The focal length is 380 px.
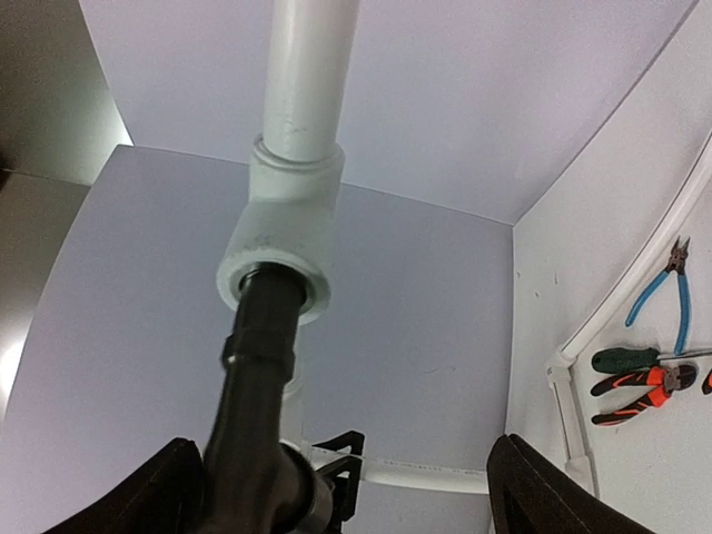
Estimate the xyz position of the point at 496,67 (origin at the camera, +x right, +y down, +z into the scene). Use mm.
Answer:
(217, -293, 478)

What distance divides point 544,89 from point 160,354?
779mm

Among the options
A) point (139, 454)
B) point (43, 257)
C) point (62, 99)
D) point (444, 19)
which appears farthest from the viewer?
point (43, 257)

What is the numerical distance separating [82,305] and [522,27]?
0.890 meters

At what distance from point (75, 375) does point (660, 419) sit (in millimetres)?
895

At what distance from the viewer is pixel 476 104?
55.0 centimetres

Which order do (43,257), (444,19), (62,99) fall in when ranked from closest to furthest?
(444,19)
(62,99)
(43,257)

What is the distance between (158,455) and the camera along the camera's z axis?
8.0 centimetres

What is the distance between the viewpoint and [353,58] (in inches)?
20.70

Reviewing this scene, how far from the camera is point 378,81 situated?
1.824 ft

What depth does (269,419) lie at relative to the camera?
8.5 cm

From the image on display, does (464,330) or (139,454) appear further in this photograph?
(464,330)

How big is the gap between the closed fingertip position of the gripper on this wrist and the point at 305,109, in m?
0.102

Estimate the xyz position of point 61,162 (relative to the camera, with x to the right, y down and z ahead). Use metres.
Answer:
(-1.003, -0.367, 1.048)

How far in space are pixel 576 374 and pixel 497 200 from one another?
0.413 metres

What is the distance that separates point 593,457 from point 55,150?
1.572m

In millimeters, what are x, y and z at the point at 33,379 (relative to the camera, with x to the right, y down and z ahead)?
(-623, 223, 559)

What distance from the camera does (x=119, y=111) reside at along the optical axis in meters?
0.706

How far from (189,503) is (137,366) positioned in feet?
2.089

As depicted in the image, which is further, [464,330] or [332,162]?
[464,330]

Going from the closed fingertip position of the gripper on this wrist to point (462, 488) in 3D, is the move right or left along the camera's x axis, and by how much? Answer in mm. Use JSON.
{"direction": "right", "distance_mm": 115}

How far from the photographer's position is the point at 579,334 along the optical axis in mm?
451

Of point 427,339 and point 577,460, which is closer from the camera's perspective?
point 577,460

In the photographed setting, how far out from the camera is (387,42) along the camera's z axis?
0.486 m

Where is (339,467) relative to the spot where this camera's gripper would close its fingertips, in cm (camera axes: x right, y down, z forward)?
(-0.7, 13.2, 22.7)

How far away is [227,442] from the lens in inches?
3.08

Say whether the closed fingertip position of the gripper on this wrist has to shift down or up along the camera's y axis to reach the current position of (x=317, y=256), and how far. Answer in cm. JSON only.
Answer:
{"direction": "up", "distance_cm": 5.5}
